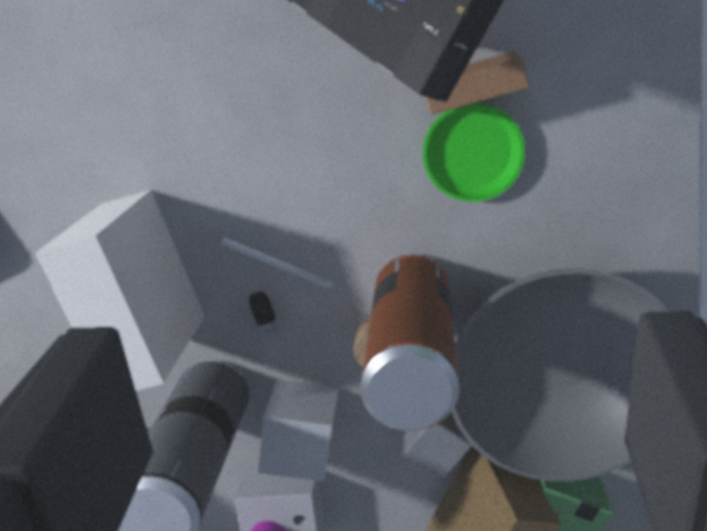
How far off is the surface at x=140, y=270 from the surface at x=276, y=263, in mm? 92 mm
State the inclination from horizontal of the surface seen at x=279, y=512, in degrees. 0 deg
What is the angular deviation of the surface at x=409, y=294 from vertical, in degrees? 0 deg
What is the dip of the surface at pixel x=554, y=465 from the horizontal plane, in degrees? 67 deg
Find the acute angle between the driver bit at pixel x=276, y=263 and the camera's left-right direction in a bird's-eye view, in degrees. 23 deg
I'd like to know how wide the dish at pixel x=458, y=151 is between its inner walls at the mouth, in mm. 62 mm
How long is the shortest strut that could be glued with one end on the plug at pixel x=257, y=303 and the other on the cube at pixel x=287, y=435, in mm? 39 mm
